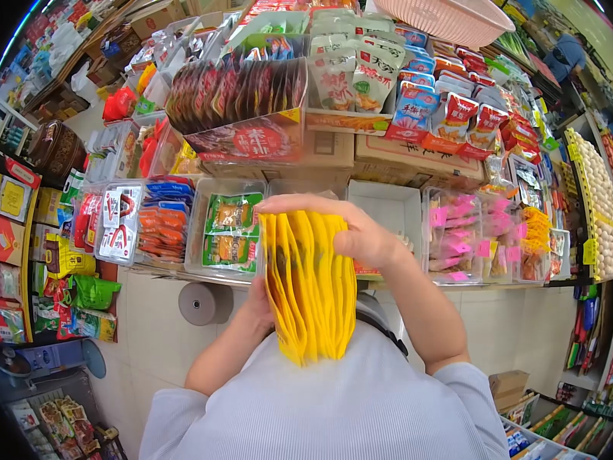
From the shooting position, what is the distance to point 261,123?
276mm

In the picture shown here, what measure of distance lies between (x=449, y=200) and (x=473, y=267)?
169 millimetres

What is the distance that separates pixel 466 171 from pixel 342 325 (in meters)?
0.370

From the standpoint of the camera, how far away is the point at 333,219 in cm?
21.4

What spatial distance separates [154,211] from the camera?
41.8 centimetres

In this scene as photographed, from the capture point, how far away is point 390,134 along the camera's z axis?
1.241ft

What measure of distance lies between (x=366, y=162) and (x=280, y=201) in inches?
9.51

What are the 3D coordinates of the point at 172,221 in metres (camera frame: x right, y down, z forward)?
(-0.269, -0.018, 0.419)

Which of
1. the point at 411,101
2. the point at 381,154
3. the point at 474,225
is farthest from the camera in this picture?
the point at 474,225

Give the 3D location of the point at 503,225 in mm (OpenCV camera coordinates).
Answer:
(494, -14, 440)

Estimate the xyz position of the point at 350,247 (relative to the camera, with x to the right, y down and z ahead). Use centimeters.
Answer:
(3.5, 1.4, 18.3)

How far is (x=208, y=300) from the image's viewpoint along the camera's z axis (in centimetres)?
111.2

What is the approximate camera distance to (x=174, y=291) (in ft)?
3.655

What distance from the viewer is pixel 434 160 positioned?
379mm

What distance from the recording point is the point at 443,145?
0.354 m

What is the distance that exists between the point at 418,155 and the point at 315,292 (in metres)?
0.318

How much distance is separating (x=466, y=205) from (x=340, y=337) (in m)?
0.393

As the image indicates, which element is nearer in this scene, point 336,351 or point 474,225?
point 336,351

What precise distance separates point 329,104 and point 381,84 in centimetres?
9.8

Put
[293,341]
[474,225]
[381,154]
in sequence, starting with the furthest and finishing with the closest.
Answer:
[474,225]
[381,154]
[293,341]

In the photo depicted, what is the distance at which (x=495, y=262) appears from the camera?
0.469 meters

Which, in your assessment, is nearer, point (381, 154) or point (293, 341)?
point (293, 341)
